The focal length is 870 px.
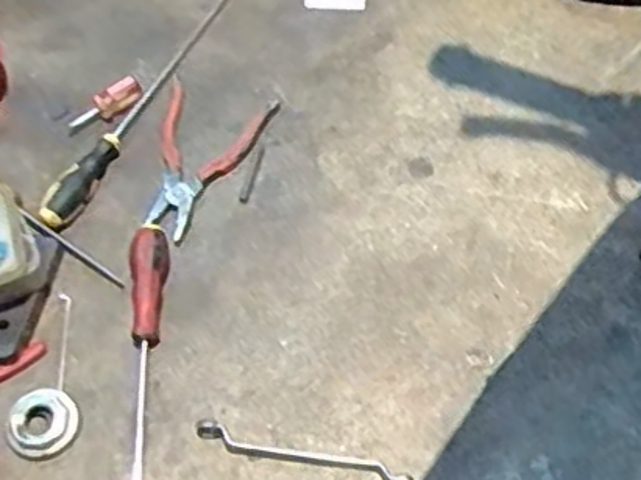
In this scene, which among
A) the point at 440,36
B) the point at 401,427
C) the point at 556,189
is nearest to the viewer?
the point at 401,427

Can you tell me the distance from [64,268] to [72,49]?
0.267 m

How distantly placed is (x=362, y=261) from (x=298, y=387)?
0.148 meters

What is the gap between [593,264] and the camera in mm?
861

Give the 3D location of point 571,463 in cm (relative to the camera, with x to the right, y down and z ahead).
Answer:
(22.8, 20.4, 76.7)

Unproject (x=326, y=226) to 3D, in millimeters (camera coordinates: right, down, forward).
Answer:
(7, -14, 905)

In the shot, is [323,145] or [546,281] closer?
[546,281]

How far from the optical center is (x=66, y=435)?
809 mm

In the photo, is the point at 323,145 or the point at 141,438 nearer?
the point at 141,438

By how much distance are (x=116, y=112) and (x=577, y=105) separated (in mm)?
496

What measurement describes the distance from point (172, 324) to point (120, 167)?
190mm

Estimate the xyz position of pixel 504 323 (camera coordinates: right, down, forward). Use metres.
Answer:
(0.181, 0.082, 0.842)

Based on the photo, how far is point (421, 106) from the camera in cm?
96.5

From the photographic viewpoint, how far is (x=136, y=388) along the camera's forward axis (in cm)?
82.8

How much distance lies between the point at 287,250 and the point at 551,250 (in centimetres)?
26.9

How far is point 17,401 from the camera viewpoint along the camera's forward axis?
0.807 m

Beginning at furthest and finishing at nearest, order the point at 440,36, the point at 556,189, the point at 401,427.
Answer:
the point at 440,36
the point at 556,189
the point at 401,427

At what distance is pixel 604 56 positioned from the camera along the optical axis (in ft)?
3.280

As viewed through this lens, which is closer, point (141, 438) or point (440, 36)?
point (141, 438)

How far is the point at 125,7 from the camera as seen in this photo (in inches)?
40.16

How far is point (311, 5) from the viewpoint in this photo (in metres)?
1.026

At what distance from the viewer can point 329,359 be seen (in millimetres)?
830

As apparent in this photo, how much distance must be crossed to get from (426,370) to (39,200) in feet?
1.350
